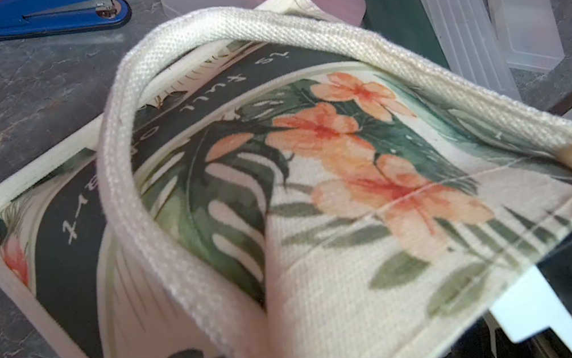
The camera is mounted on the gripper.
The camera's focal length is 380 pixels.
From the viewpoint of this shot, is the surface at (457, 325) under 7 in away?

Yes

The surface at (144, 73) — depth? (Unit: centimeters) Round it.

16 cm

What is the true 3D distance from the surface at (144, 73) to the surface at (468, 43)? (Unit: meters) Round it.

0.43 m

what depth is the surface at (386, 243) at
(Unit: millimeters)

93 mm

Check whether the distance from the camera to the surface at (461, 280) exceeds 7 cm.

Yes

